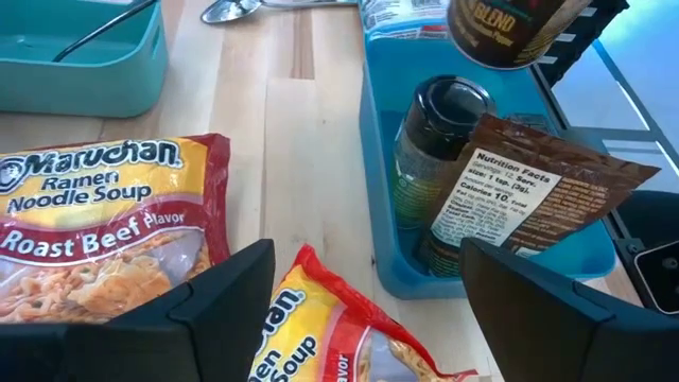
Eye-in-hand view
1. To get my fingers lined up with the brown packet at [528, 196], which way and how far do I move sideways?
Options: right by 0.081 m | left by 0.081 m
right by 0.081 m
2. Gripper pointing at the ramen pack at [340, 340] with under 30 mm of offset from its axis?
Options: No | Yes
No
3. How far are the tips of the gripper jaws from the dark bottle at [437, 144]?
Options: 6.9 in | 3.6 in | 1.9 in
3.6 in
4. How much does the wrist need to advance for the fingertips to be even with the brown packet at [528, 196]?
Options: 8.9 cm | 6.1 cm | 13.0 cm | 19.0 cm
6.1 cm
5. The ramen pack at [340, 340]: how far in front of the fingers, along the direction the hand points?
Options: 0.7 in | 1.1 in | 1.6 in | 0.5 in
1.6 in
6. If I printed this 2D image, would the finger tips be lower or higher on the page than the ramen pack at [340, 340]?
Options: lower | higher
higher
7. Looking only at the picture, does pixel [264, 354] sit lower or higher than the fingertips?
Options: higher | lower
lower
